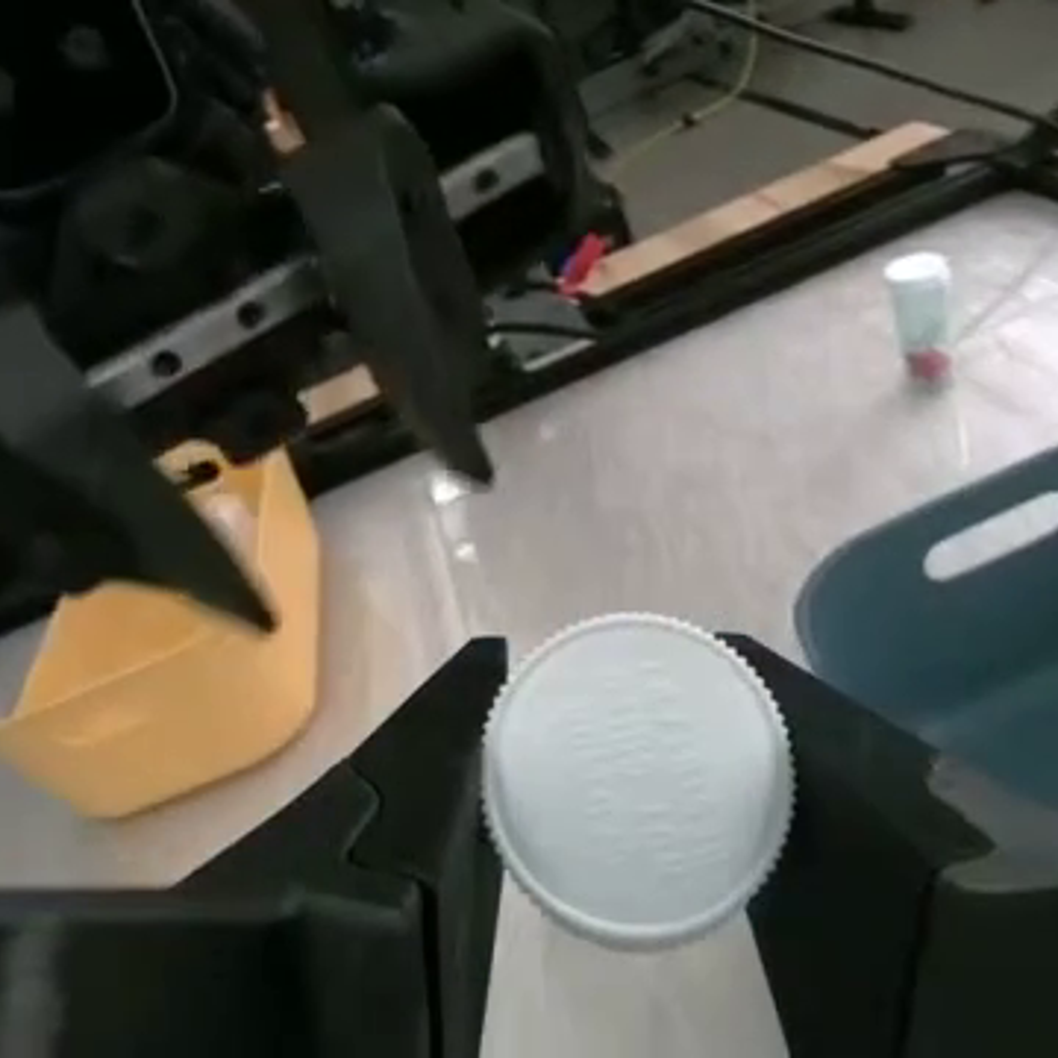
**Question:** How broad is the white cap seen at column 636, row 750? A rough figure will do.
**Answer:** Just about 1 in.

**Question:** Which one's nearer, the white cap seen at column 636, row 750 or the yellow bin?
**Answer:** Pretty sure it's the white cap.

